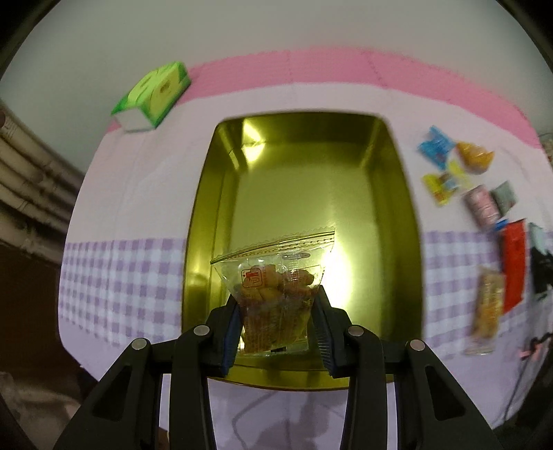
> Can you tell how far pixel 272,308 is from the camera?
Estimated at 10.1 centimetres.
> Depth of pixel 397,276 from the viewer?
Depth: 15.7 centimetres.
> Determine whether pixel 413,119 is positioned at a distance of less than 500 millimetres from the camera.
Yes
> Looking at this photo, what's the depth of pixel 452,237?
I'd say 16.3 centimetres.
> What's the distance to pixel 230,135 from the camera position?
Maybe 20.1 centimetres.
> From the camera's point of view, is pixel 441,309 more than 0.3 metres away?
No
